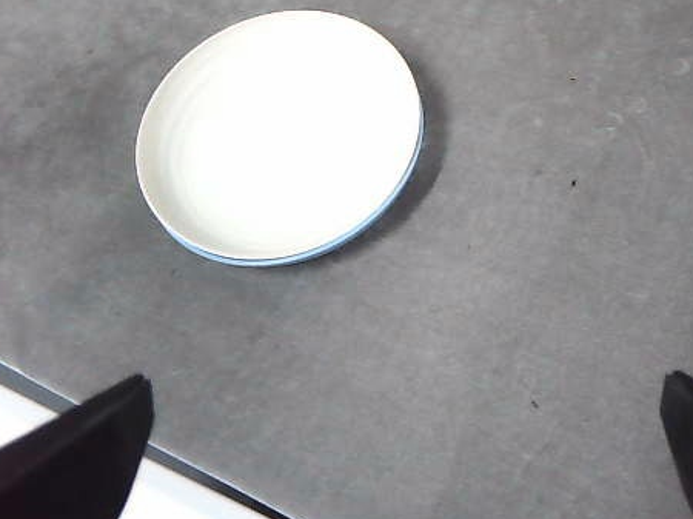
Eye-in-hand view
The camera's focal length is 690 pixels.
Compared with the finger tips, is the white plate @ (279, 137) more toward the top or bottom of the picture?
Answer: top
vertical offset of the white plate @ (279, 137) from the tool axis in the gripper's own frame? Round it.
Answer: 2 inches down
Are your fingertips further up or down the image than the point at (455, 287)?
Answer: down
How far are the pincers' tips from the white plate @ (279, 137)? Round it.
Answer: 16 inches
